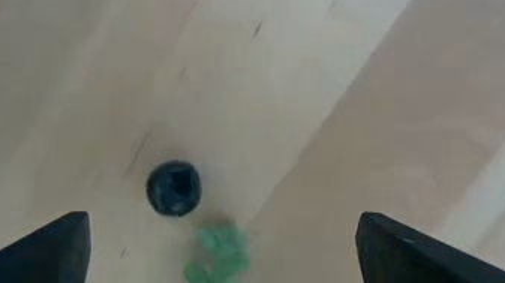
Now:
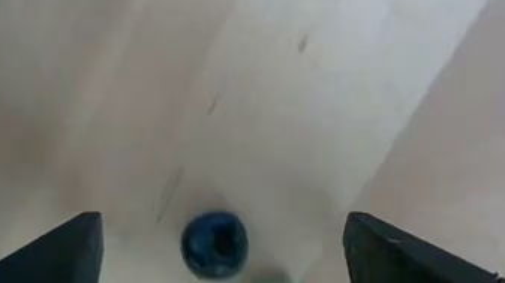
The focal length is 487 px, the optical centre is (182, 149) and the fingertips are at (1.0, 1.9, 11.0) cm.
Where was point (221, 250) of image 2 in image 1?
[179, 190]
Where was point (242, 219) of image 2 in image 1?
[197, 168]
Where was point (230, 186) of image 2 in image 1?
[190, 140]
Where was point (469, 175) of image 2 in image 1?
[390, 145]
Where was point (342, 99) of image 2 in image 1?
[288, 75]
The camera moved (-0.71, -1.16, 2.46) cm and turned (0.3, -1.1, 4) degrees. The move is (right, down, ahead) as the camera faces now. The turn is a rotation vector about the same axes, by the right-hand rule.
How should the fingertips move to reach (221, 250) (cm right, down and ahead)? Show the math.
Same point in image 1: (179, 190)
Lens distortion: small
Without the rotation = (179, 190) rotated by (-0.3, 1.1, -4) degrees = (191, 192)
Parallax in y = 192 - 250 = -58 px
Pixels from centre = 192 - 149 = 43 px
Depth = (focal length * move down - pixels from centre * move ahead) / parallax = (487 * (-1.16) - 43 * 2.46) / (-58) = (-564.92 - 105.78) / (-58) = -670.7 / (-58) = 11.6 cm
Right of the camera = (x - centre x) * depth / focal length = (221 - 182) * 11.6 / 487 = 0.9 cm
Down from the camera = (y - centre y) * depth / focal length = (250 - 149) * 11.6 / 487 = 2.4 cm
From the fingertips = (right, down, depth) - fingertips = (0.9, 2.4, 11.6) - (1.0, 1.9, 11.0) = (-0.1, 0.5, 0.6) cm
Between the fingers? yes
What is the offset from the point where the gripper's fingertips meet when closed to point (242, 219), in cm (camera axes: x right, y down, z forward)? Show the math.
Same point in image 1: (197, 168)
Lens distortion: small
Without the rotation = (197, 168) rotated by (-0.3, 1.1, -4) degrees = (208, 169)
Parallax in y = 169 - 219 = -50 px
Pixels from centre = 169 - 149 = 20 px
Depth = (focal length * move down - pixels from centre * move ahead) / parallax = (487 * (-1.16) - 20 * 2.46) / (-50) = (-564.92 - 49.2) / (-50) = -614.12 / (-50) = 12.3 cm
Right of the camera = (x - centre x) * depth / focal length = (242 - 182) * 12.3 / 487 = 1.5 cm
Down from the camera = (y - centre y) * depth / focal length = (219 - 149) * 12.3 / 487 = 1.8 cm
From the fingertips = (right, down, depth) - fingertips = (1.5, 1.8, 12.3) - (1.0, 1.9, 11.0) = (0.5, -0.1, 1.3) cm
Between the fingers? maybe
